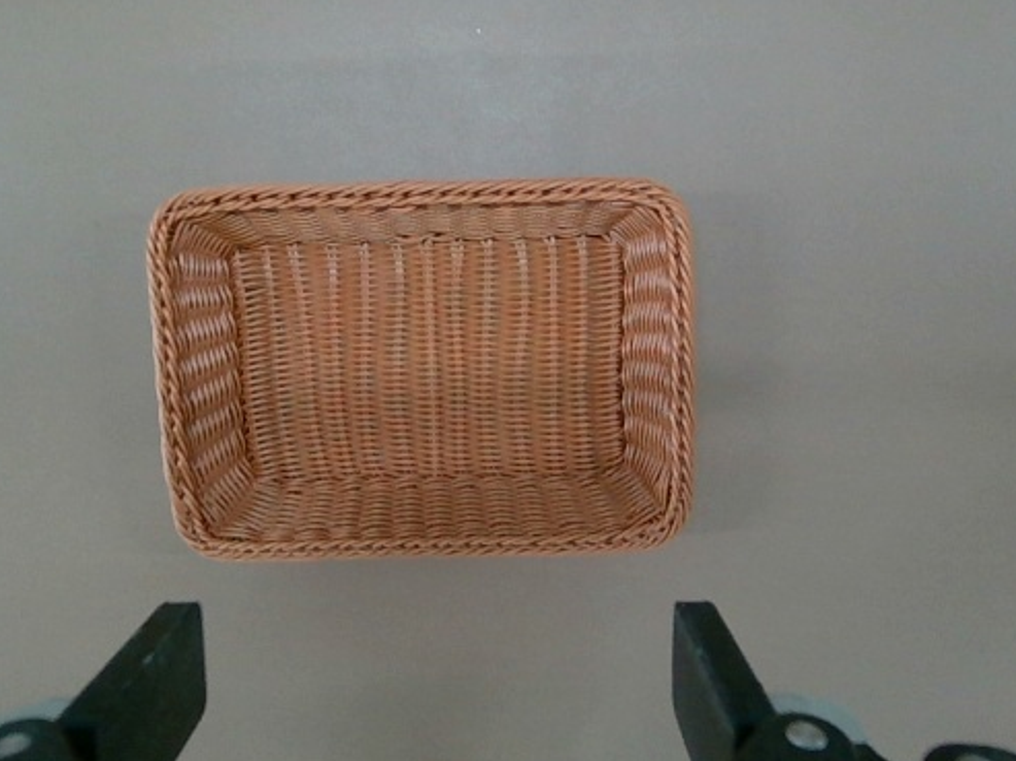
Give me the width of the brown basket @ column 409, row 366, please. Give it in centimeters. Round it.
I'd estimate 23 centimeters.
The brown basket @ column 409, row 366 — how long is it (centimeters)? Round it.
Around 34 centimeters long.
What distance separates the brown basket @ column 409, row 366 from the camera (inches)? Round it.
It's roughly 22 inches from the lens.
